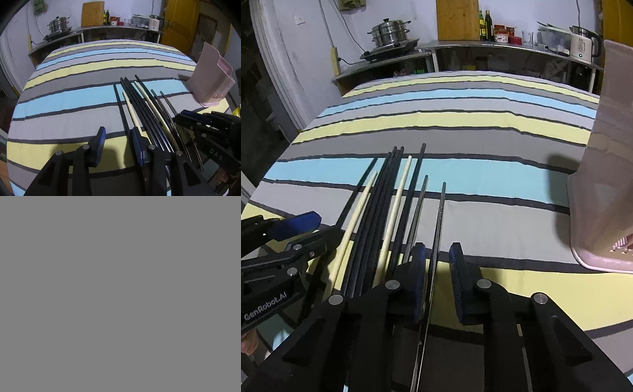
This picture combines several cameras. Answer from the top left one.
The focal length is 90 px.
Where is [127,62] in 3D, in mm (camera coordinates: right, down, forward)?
(24, -117, 236)

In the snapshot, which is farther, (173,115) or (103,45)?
(103,45)

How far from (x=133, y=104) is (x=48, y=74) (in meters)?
0.257

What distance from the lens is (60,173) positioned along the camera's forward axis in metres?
0.044

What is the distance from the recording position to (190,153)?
4.02 inches

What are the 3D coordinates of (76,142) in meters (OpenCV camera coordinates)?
(-0.060, 0.052, 0.113)

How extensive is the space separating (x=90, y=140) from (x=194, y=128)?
136 mm

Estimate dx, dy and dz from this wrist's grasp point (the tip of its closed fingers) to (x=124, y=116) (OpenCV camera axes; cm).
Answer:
(0.8, -1.8, 1.1)

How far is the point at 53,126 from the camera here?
0.397 ft

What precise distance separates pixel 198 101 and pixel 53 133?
12.31 inches

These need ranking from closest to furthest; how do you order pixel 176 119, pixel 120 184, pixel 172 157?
pixel 172 157 < pixel 120 184 < pixel 176 119

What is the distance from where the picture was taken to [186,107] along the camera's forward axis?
156mm

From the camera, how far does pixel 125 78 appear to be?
0.193 m

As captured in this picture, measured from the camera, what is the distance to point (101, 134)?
104mm

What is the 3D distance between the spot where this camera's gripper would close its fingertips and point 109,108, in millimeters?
38

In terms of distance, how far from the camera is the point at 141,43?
0.383 m

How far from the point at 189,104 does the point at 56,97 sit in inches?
11.18

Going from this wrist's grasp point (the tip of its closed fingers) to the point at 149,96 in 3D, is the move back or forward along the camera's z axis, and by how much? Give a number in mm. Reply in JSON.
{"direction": "forward", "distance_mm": 38}

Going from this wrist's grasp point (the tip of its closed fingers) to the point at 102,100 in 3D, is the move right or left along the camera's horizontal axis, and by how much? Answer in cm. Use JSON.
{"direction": "left", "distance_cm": 2.8}

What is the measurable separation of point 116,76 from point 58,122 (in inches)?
5.95

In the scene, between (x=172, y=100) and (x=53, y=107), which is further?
(x=172, y=100)

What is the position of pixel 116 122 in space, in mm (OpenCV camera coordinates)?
(-4, 26, 134)

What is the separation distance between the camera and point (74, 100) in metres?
0.154

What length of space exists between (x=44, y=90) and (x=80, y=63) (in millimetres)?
124

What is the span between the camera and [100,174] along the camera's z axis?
0.090 m

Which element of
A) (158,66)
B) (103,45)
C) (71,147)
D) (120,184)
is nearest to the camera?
(120,184)
